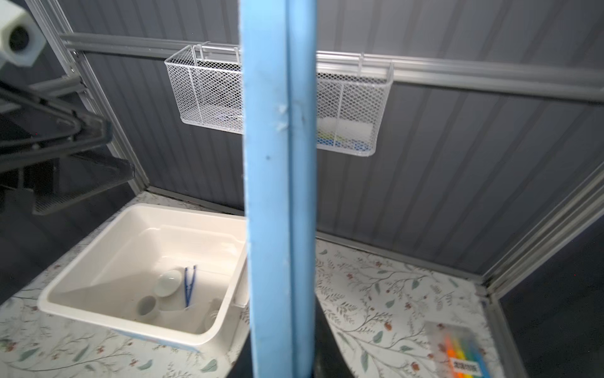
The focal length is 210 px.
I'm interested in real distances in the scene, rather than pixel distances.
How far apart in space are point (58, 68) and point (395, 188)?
0.925 meters

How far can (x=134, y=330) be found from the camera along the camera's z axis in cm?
32.5

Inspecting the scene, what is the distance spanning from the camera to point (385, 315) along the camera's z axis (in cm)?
48.5

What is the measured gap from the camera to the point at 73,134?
0.125m

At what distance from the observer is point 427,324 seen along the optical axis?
1.547 feet

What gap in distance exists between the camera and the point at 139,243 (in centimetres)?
53.9

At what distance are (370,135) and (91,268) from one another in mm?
590

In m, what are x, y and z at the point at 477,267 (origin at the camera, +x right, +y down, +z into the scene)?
(0.503, 0.209, 0.568)

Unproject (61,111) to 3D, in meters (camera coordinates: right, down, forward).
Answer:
(-0.137, -0.040, 0.127)

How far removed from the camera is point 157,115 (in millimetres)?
632

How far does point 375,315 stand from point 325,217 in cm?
26.5

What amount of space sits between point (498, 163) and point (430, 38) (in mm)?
262

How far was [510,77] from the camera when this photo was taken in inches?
12.50

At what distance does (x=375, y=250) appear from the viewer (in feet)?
2.029

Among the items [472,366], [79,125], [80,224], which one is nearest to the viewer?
[79,125]

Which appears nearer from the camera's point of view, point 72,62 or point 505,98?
point 505,98

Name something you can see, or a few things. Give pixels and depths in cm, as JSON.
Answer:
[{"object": "open white bin", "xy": [114, 322], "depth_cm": 33.3}, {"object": "white dish", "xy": [169, 281], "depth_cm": 54.3}]
